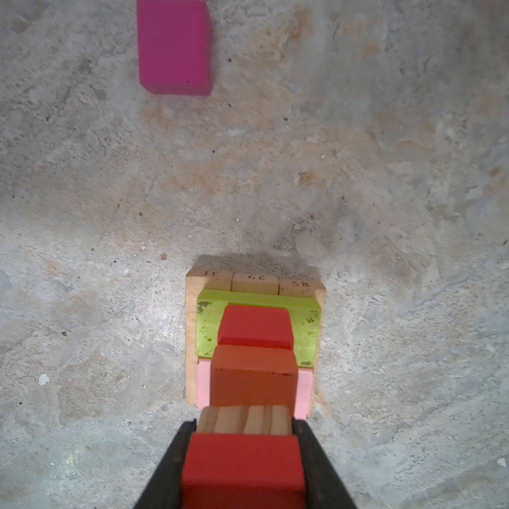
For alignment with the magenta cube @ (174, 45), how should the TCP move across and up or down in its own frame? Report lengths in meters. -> Move 0.028 m left and 0.115 m up.
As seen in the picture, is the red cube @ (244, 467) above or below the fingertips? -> In the picture, the red cube @ (244, 467) is below the fingertips.
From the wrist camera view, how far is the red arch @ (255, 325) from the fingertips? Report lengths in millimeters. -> The gap is 39 mm.
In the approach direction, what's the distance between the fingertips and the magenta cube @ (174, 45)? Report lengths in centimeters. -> 9.1 cm forward.
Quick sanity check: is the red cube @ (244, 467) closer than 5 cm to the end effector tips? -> Yes.
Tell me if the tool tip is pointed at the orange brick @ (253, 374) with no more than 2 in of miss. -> Yes.
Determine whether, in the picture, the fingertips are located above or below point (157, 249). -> The fingertips appear below point (157, 249) in the picture.
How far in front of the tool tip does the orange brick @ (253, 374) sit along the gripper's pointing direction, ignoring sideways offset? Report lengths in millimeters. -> The orange brick @ (253, 374): 9 mm.
